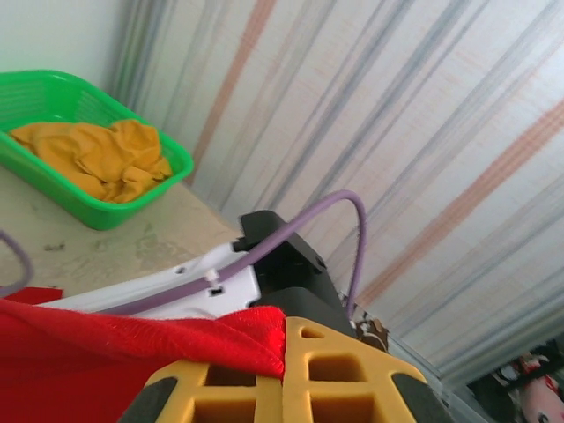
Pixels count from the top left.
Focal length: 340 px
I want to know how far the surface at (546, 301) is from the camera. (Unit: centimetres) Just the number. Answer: 62.2
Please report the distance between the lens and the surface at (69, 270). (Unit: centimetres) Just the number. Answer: 52.9
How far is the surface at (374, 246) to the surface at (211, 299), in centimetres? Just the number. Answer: 58.8
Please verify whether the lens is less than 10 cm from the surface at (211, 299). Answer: No
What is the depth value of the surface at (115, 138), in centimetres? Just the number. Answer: 67.1
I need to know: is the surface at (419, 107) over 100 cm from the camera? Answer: No
